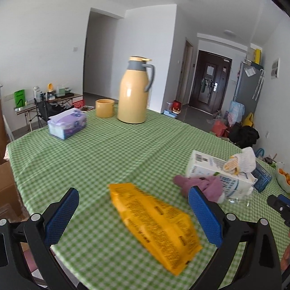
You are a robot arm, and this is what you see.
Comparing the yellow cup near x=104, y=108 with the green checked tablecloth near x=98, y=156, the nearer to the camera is the green checked tablecloth.
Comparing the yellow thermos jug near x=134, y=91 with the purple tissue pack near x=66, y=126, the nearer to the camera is the purple tissue pack.
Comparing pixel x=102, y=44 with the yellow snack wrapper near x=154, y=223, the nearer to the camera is the yellow snack wrapper near x=154, y=223.
